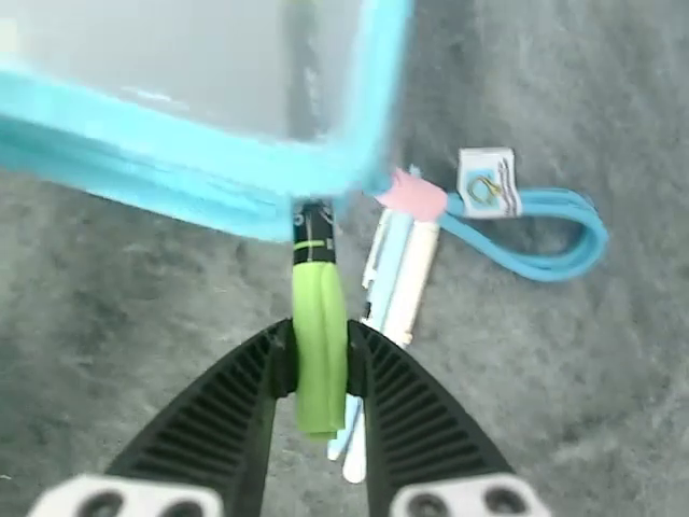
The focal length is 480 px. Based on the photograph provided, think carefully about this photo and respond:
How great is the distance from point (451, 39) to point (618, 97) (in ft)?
0.265

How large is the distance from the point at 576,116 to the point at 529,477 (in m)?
0.179

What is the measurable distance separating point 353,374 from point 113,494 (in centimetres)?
6.2

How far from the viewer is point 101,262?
22.7cm

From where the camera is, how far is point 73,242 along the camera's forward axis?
8.87 inches

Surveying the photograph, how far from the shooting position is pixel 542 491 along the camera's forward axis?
0.249m

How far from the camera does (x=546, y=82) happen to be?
221mm

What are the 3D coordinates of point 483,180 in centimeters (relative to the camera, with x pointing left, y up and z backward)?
(-5.7, 3.5, -21.5)

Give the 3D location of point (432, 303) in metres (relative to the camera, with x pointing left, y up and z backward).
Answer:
(-0.037, -0.021, -0.235)

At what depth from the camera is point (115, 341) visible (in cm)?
23.3

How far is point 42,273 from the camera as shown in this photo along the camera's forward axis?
0.747 feet

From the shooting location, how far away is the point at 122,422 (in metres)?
0.240

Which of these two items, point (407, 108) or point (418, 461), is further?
point (407, 108)

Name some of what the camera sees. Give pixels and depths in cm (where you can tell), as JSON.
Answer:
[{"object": "green pen", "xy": [320, 367], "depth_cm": 12.6}, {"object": "pouch", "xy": [163, 65]}]

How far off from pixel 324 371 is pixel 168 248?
132mm

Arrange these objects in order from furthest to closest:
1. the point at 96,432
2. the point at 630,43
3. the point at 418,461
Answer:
the point at 96,432, the point at 630,43, the point at 418,461

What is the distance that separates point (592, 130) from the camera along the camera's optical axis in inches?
8.82

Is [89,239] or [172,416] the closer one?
[172,416]
